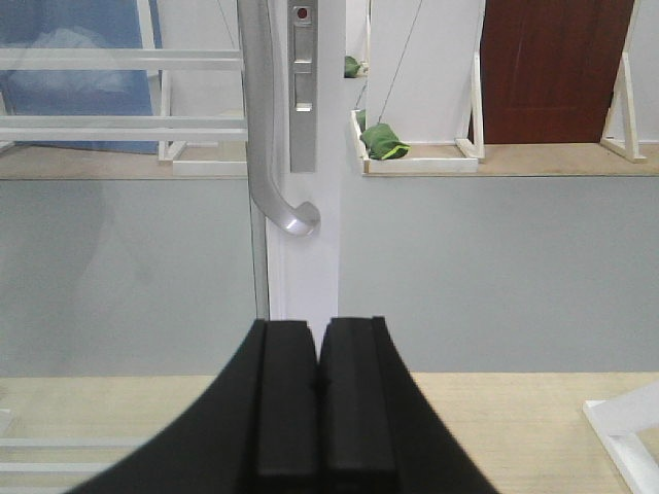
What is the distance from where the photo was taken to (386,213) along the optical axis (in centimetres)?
236.1

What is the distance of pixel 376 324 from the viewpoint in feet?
0.360

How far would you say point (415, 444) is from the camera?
7.6 centimetres

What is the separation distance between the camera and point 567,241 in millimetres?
2111

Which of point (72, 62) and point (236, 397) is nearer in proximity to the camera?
point (236, 397)

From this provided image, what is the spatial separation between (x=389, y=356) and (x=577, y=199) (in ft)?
8.940

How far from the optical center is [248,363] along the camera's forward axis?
0.096 metres

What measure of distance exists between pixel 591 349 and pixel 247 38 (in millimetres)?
1481

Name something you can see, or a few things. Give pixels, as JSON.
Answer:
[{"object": "dark red door", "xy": [555, 72]}]

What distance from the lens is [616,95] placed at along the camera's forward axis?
307.2 cm

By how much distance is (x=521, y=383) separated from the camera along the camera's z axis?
52.79 inches

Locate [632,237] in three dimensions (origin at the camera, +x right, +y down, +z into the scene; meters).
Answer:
(1.313, 0.055, 2.148)

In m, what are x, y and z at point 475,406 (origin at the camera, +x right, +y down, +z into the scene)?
(0.386, 0.449, 1.265)

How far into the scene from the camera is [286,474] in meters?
0.073

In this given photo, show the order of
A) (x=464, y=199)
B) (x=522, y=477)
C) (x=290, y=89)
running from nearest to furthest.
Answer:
(x=290, y=89)
(x=522, y=477)
(x=464, y=199)

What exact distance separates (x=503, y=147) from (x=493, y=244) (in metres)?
1.342

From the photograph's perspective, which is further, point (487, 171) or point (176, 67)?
point (487, 171)

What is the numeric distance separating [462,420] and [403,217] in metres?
1.212
